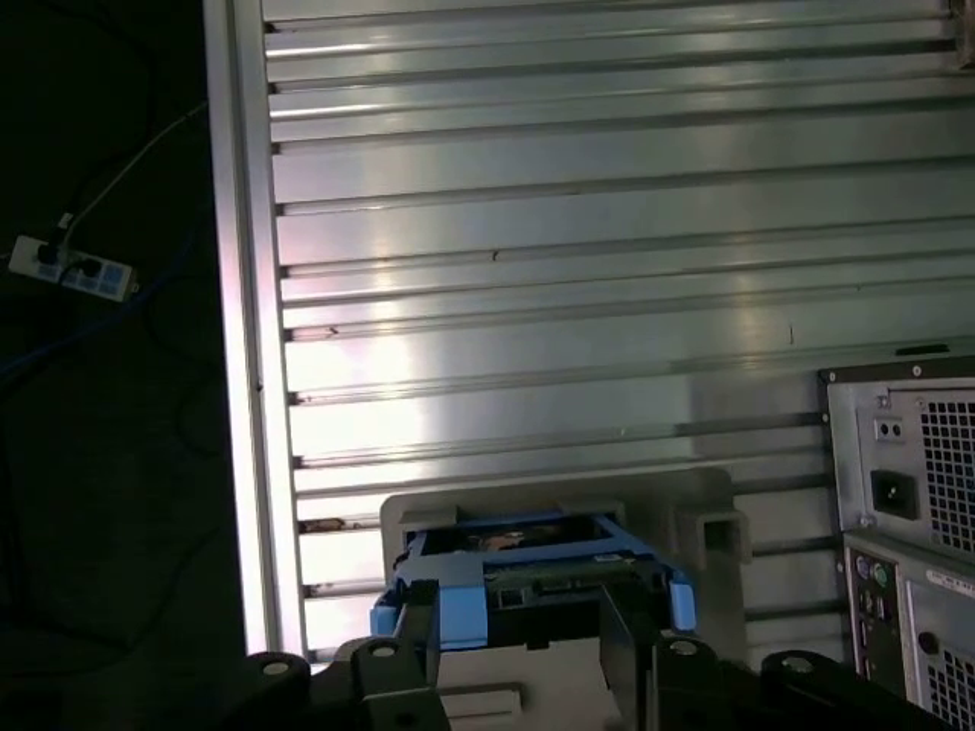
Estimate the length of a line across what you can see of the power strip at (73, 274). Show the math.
Actual size ~ 7.5 cm
Edges: (69, 289), (79, 252)
Apparent size = sqrt((79 - 69)**2 + (289 - 252)**2) = 38 px
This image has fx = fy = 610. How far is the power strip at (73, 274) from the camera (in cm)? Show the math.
Depth = focal length * actual size / apparent size = 610 * 7.5 / 38 = 120.4 cm
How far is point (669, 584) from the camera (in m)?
0.22
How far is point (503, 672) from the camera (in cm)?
36.0
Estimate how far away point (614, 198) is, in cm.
38.5
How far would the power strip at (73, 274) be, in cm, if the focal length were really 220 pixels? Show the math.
Depth = focal length * actual size / apparent size = 220 * 7.5 / 38 = 43.4 cm
